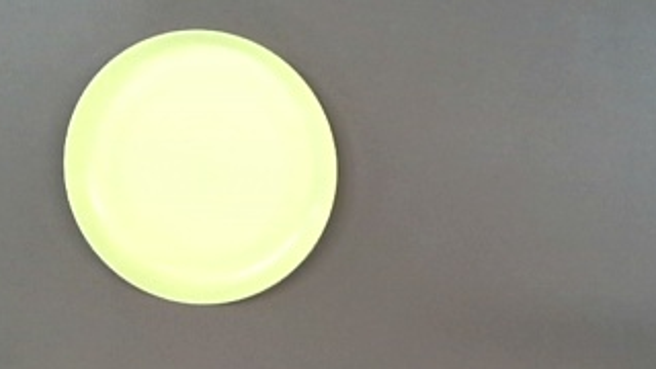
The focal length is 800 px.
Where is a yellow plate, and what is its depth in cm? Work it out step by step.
Position in the image: (197, 148)
Opposite edges: (64, 167), (335, 167)
Apparent span = 335 - 64 = 271 px
True span ~ 18.6 cm
Depth = focal length * true span / apparent span = 800 * 18.6 / 271 = 54.9 cm
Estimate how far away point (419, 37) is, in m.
0.54
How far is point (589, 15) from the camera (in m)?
0.54
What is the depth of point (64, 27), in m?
0.53
